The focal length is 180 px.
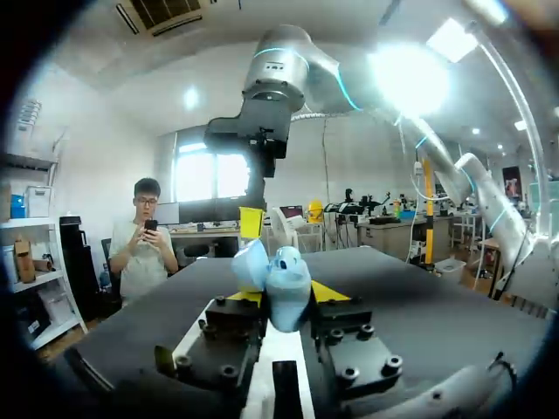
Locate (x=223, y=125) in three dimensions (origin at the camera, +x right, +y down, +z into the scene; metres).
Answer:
(-0.080, -0.109, 0.200)

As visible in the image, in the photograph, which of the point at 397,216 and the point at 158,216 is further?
the point at 158,216

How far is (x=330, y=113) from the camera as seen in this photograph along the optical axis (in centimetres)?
29.4

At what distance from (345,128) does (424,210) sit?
1904 mm

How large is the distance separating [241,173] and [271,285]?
2928mm

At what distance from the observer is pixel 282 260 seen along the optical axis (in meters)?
0.10

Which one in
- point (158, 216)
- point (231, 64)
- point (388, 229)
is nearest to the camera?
point (388, 229)

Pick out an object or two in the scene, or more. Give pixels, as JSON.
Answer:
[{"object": "bright window", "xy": [209, 176]}]

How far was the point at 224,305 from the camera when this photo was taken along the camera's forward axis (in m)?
0.08

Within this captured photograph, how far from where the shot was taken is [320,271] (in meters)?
0.47

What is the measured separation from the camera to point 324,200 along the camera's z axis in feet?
9.10

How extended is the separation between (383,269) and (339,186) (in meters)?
2.49

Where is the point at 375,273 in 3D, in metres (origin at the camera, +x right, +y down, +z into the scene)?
(0.217, 0.149, 0.402)

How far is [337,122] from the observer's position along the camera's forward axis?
2.76 metres

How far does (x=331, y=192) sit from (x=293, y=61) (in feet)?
8.75

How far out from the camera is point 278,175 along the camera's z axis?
108.85 inches

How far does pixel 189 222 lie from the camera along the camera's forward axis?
234.6cm

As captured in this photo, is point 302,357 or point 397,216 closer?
point 302,357
